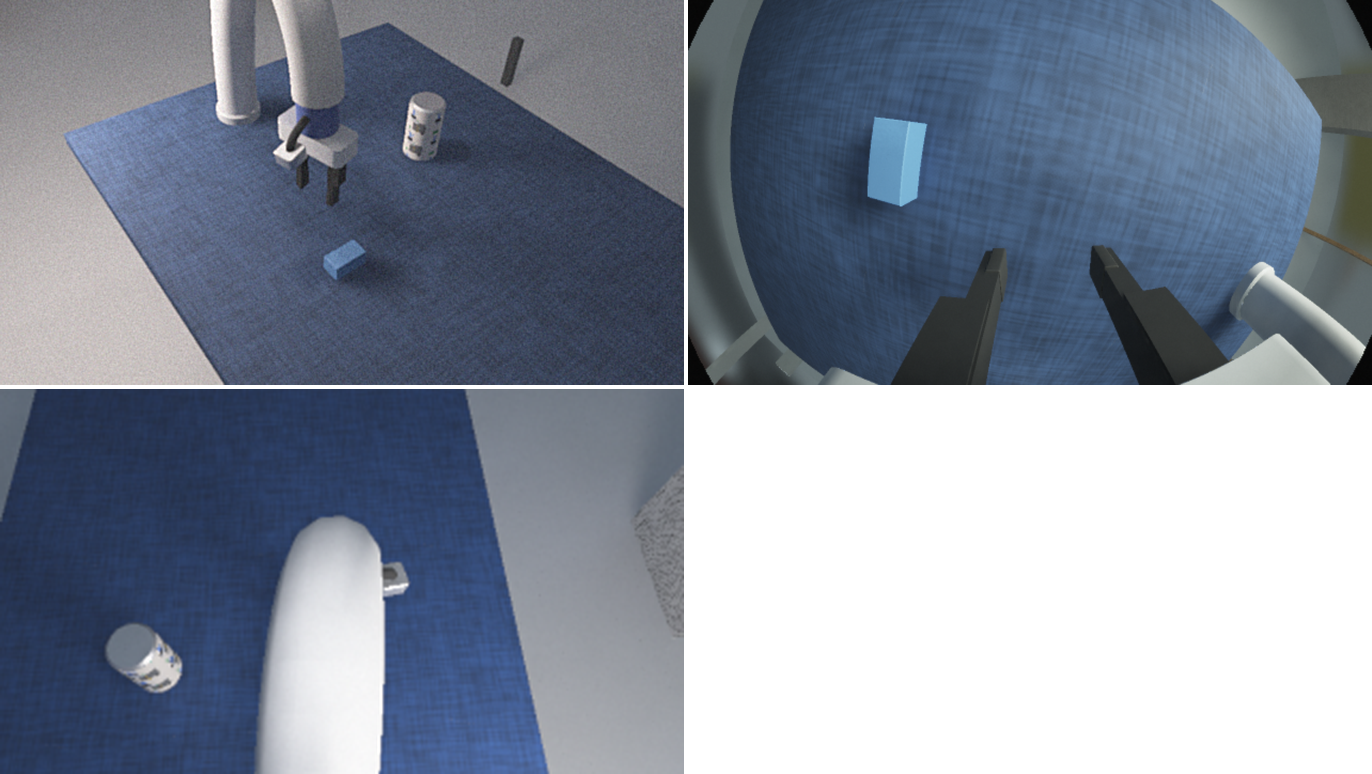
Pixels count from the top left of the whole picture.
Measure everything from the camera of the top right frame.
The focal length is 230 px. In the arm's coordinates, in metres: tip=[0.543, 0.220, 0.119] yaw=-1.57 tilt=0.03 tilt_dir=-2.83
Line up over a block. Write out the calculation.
Block: pixel (895, 161)
Where the gripper would land: (1045, 237)
Gap right in the picture ≈ -0.104 m
Gap up in the picture ≈ 0.068 m
Picture right, in the arm's axes = (cos(yaw), sin(yaw)) = (cos(-1.57), sin(-1.57)) = (0.001, -1.000)
Picture up, in the arm's axes = (-sin(yaw), cos(yaw)) = (1.000, 0.001)
Move = gap right · picture right + gap up · picture up = -0.104 · (0.001, -1.000) + 0.068 · (1.000, 0.001) = (0.068, 0.104) m
New position = tip + move = (0.543, 0.220) + (0.068, 0.104) = (0.611, 0.324) m
Distance to move = √(0.068² + 0.104²) = 0.124 m
Already lined up (within 0.02 m)? 0.124 ≥ 0.02, so no
